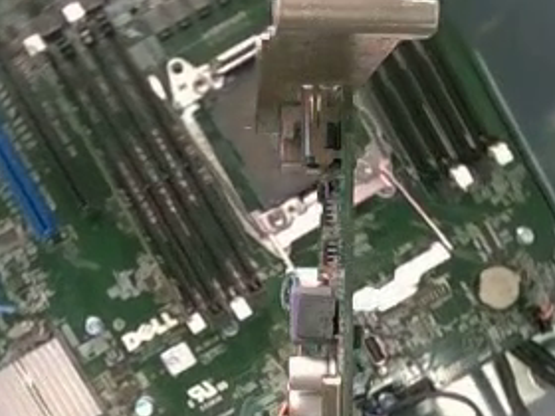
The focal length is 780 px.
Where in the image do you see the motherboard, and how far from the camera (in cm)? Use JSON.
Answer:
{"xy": [92, 317], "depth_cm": 35.6}

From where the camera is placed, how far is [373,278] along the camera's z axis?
364 mm

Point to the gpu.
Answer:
(332, 377)

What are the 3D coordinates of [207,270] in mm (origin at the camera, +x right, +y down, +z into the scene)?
(-32, 29, 358)

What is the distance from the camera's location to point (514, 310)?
1.197ft

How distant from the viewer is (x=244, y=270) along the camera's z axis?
0.356 metres

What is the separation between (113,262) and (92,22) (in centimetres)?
10.8

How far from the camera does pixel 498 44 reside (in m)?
0.338

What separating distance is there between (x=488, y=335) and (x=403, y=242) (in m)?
0.060

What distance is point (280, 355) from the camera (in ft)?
1.178

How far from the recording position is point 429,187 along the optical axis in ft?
1.190

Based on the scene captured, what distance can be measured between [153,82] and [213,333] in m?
0.118

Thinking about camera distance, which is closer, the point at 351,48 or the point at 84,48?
the point at 351,48

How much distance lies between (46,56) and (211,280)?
0.124 m

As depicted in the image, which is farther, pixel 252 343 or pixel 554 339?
pixel 554 339

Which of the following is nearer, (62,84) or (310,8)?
(310,8)

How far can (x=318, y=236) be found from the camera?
0.358 metres

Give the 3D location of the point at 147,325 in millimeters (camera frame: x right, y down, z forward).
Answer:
(-60, 55, 356)

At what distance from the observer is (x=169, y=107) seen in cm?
36.1
